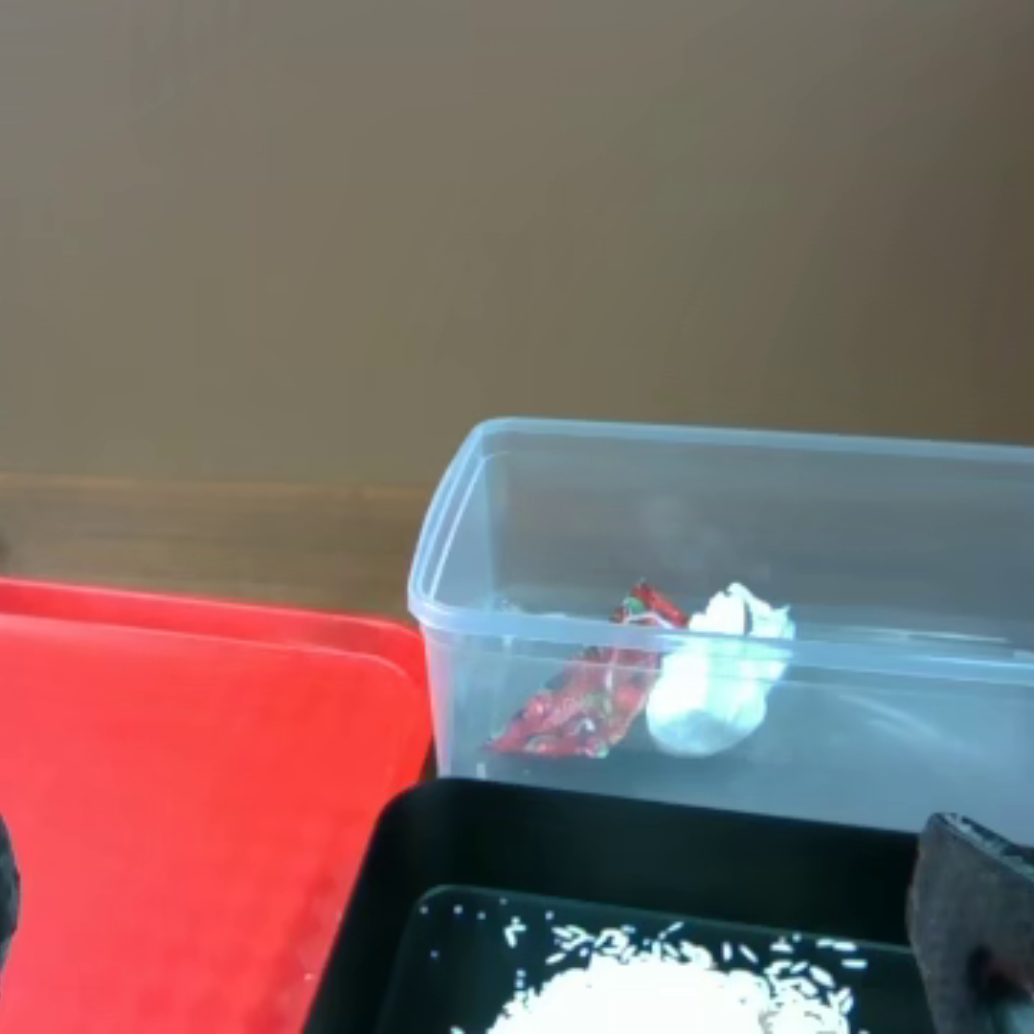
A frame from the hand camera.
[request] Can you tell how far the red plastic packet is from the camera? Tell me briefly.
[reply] The camera sees the red plastic packet at a depth of 29.9 cm.
